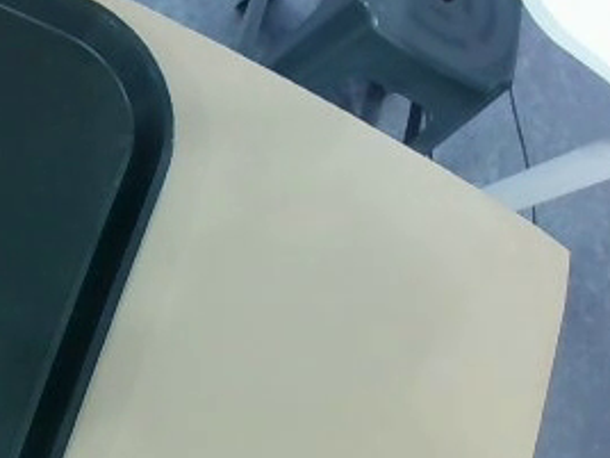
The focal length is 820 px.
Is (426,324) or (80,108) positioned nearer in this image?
(80,108)

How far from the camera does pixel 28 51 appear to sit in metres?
0.329

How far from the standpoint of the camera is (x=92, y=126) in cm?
33.6

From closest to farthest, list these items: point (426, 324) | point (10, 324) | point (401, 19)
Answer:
point (10, 324), point (426, 324), point (401, 19)

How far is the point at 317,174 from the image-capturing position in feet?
1.274

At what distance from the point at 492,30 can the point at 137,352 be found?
91.6 centimetres

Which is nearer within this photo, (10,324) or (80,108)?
(10,324)

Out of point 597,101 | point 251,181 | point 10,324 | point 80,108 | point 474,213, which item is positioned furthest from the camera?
point 597,101

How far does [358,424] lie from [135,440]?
106 mm

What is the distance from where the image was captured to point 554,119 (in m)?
1.621

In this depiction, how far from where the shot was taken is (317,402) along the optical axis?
36.1cm

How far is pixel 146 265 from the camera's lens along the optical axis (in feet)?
1.109

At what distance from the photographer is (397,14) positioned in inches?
41.01

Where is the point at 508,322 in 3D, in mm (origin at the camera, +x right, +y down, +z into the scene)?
(108, 47, 425)

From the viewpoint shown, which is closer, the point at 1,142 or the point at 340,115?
the point at 1,142

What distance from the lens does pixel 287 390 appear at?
356 millimetres

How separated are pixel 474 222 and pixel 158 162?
6.97 inches

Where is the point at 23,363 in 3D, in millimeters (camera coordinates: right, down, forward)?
(-107, 51, 300)

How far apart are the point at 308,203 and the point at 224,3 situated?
3.354ft

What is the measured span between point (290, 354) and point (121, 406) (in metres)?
0.080

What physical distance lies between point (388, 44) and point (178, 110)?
2.373ft

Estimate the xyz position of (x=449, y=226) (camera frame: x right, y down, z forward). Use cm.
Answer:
(7.4, -0.2, 41.9)

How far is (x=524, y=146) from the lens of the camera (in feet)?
5.109
